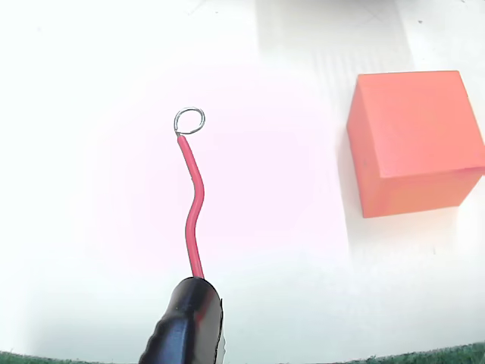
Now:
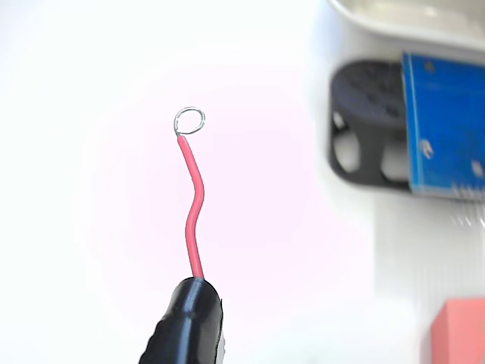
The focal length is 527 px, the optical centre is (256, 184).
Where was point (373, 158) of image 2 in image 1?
out of view
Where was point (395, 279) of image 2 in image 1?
[283, 96]
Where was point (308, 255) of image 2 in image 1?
[165, 83]
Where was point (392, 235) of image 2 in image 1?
[272, 46]
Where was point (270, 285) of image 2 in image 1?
[120, 126]
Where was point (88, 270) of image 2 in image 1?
out of view
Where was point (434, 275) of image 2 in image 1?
[336, 88]
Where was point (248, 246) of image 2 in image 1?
[93, 85]
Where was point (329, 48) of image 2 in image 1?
out of view
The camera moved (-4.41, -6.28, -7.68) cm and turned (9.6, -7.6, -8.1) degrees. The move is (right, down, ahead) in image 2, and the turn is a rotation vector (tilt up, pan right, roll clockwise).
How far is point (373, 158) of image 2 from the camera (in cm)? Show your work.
In image 1: out of view, so can't triangulate
Estimated depth ≈ 39.2 cm
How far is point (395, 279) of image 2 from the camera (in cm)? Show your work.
In image 1: (283, 96)
Lens distortion: too large to triangulate
Estimated depth ≈ 35.4 cm
